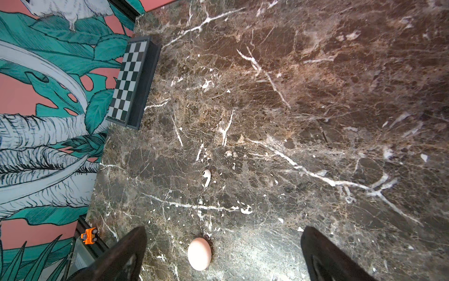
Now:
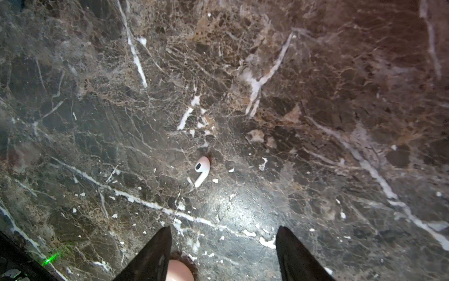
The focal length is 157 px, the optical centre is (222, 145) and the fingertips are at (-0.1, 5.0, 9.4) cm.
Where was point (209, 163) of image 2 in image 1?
[210, 173]
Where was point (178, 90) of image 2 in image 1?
[195, 143]
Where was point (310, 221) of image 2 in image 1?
[262, 190]
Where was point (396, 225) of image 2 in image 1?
[303, 179]
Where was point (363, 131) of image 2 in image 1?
[270, 137]
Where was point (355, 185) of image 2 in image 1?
[276, 163]
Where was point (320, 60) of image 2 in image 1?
[245, 115]
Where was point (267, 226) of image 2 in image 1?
[242, 200]
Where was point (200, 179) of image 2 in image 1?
[207, 182]
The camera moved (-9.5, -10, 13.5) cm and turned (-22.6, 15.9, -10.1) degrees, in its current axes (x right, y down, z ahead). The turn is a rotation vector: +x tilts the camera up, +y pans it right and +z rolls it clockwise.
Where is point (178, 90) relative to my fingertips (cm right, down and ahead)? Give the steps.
In image 1: (195, 143)
Lens distortion: small
Corrected for the turn = (195, 143) rotated by (22.6, -15.9, 10.1) degrees = (148, 63)
Shift in x = 148 - 178 = -30 px
Pixels from centre = 148 - 222 = -74 px
Depth = (focal length * move right - pixels from centre * move ahead) / shift = (157 * (-9.5) - (-74) * 13.5) / (-30) = (-1491.5 - (-999)) / (-30) = -492.5 / (-30) = 16.4 cm
Right of the camera: about -4.6 cm
Down from the camera: about -5.3 cm
Offset = (right, down, depth) - fingertips = (-4.6, -5.3, 16.4) - (-0.1, 5.0, 9.4) = (-4.5, -10.3, 7.0) cm
Would closing now pinch that exact spot? no
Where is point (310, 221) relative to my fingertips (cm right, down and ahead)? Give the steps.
In image 1: (262, 190)
Lens distortion: small
Corrected for the turn = (262, 190) rotated by (22.6, -15.9, 10.1) degrees = (214, 129)
Shift in x = 214 - 310 = -96 px
Pixels from centre = 214 - 222 = -8 px
Depth = (focal length * move right - pixels from centre * move ahead) / shift = (157 * (-9.5) - (-8) * 13.5) / (-96) = (-1491.5 - (-108)) / (-96) = -1383.5 / (-96) = 14.4 cm
Right of the camera: about 8.1 cm
Down from the camera: about 6.5 cm
Offset = (right, down, depth) - fingertips = (8.1, 6.5, 14.4) - (-0.1, 5.0, 9.4) = (8.2, 1.5, 5.0) cm
Would closing now pinch that exact spot? no
